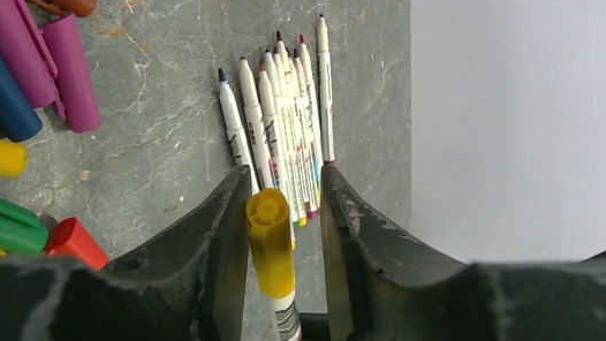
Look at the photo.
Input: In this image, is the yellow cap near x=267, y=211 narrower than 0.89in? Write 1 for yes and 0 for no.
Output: 1
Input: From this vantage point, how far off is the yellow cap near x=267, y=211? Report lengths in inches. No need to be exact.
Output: ~5in
